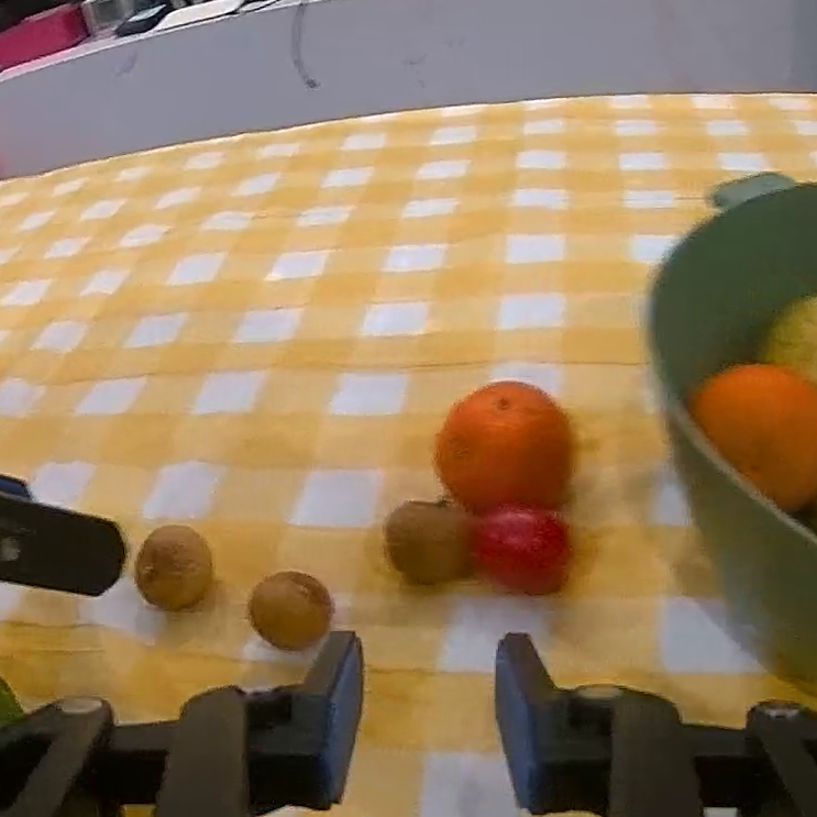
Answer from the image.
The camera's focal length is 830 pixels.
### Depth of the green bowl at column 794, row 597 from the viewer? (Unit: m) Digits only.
0.165

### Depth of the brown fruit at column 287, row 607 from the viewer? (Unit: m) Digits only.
0.235

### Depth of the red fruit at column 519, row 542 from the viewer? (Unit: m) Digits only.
0.237

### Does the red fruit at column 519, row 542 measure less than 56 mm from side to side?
yes

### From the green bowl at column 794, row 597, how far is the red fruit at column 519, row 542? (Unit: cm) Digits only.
9.0

